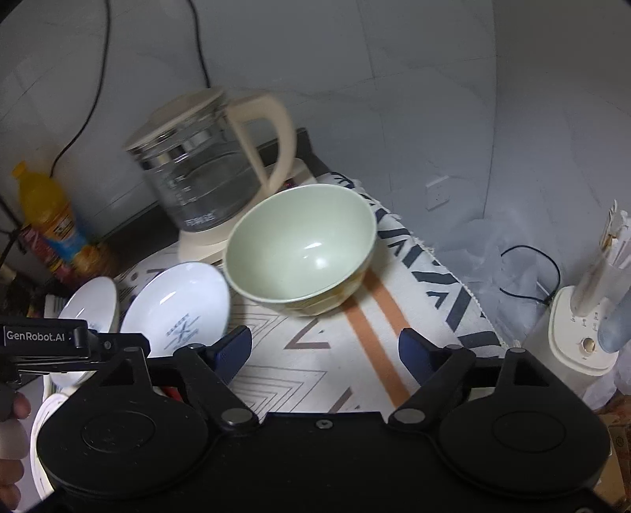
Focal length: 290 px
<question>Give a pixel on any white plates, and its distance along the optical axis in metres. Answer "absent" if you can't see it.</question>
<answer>(182, 304), 0.35 metres</answer>
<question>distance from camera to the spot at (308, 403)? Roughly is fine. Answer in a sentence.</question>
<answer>Its depth is about 0.24 metres.</answer>
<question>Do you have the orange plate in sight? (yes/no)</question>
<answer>no</answer>
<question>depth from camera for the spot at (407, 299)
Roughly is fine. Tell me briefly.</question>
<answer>0.28 metres or so.</answer>
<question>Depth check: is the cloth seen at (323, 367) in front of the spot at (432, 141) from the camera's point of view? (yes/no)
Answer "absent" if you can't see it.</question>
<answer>yes</answer>
